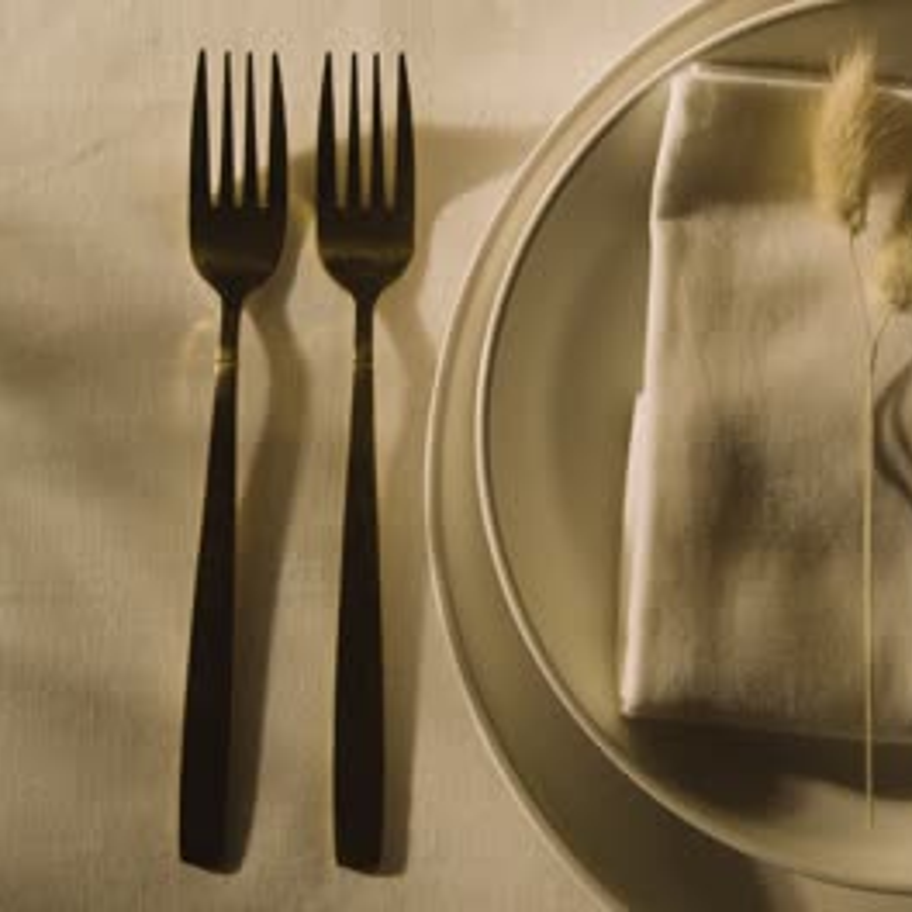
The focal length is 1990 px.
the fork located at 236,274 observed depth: 52.6cm
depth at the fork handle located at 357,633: 50.8cm
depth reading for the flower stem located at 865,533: 46.9cm
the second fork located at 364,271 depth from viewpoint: 52.5cm
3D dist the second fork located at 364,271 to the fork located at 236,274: 3.4cm
